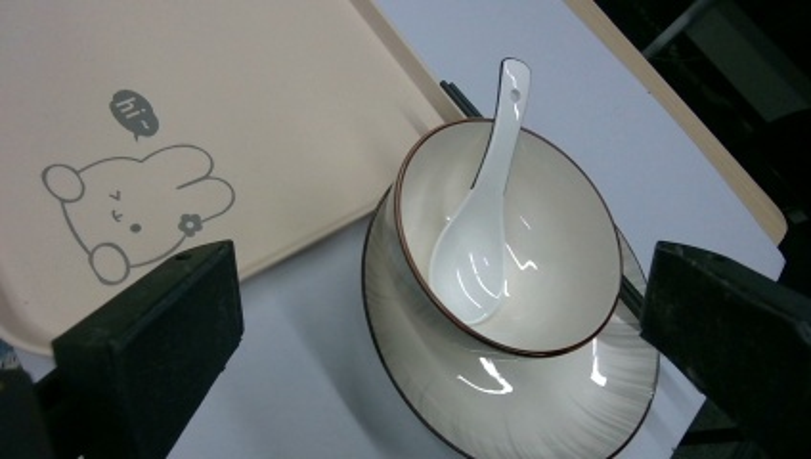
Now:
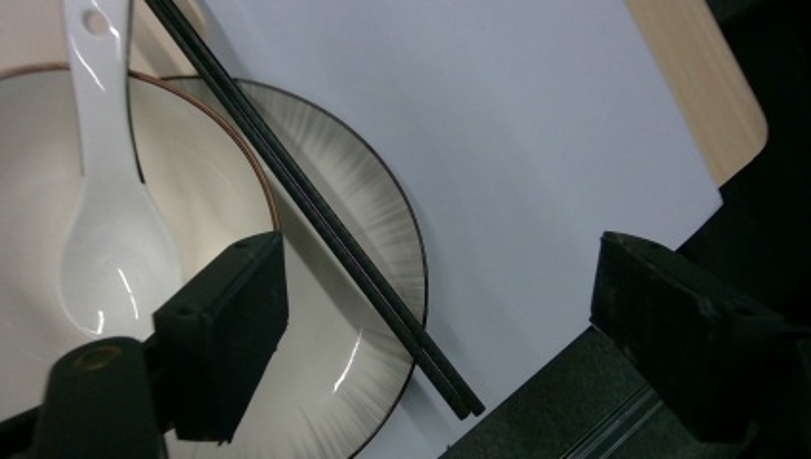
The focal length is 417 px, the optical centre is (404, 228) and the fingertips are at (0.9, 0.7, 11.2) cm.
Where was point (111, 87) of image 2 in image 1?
[511, 134]
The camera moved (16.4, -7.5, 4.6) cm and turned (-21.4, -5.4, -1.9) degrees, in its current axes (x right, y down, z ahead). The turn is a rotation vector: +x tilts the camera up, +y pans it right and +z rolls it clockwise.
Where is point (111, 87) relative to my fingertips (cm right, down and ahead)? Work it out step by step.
Same point in image 1: (511, 134)
Lens distortion: small
With the camera's turn undone = (511, 134) rotated by (21.4, 5.4, 1.9) degrees = (585, -56)
Shift in x = 585 - 111 = 474 px
Pixels from centre = 585 - 404 = 181 px
Depth = (focal length · move right - pixels from centre · move ahead) / shift = (417 · 16.4 - 181 · 4.6) / 474 = (6838.8 - 832.6) / 474 = 6006.2 / 474 = 12.7 cm
Right of the camera = (x - centre x) · depth / focal length = (111 - 404) · 12.7 / 417 = -8.9 cm
Down from the camera = (y - centre y) · depth / focal length = (87 - 228) · 12.7 / 417 = -4.3 cm
From the fingertips = (right, down, depth) - fingertips = (-8.9, -4.3, 12.7) - (0.9, 0.7, 11.2) = (-9.8, -5.0, 1.5) cm
Would the fingertips close on that exact spot? no
